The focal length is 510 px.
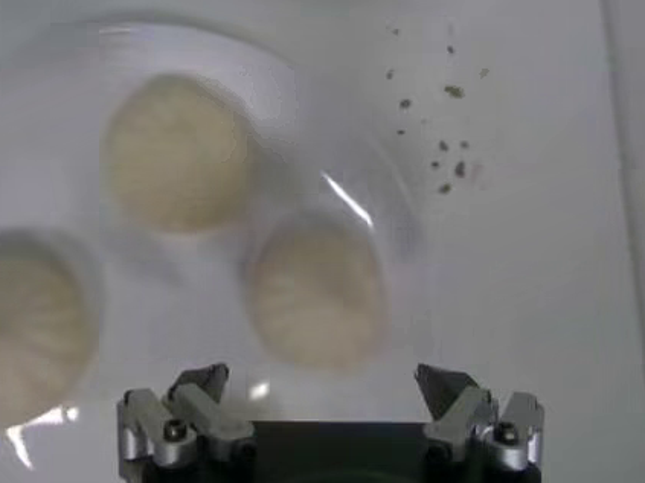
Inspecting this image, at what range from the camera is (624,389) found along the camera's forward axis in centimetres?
39.1

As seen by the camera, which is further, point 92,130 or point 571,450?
point 571,450

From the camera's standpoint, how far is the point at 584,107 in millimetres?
403

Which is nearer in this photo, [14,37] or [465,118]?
[14,37]

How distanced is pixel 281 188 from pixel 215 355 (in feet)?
0.343

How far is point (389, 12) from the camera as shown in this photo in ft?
1.133

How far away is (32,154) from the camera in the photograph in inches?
10.12

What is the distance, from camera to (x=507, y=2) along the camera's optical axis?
0.383 meters

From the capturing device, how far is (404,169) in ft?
1.108

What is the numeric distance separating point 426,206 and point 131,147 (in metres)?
0.188

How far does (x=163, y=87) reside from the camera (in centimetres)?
28.2

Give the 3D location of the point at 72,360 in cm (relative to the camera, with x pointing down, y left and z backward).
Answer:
(6.2, 13.2, -25.7)

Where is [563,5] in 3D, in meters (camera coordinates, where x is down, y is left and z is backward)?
(-0.182, -0.185, -0.403)

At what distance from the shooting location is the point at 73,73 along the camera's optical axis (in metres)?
0.263

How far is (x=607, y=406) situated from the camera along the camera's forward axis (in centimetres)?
38.6

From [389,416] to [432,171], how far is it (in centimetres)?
16.3

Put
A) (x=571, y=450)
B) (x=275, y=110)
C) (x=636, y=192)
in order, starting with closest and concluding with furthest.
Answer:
(x=275, y=110) < (x=571, y=450) < (x=636, y=192)

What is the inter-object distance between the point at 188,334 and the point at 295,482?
15.8 cm

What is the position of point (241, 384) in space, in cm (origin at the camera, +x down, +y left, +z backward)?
(8.2, 4.7, -28.5)

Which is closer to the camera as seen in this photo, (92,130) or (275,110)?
(92,130)

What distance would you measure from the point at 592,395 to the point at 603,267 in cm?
9.7

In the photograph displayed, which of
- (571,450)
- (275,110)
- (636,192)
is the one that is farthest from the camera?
(636,192)

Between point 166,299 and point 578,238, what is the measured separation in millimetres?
304
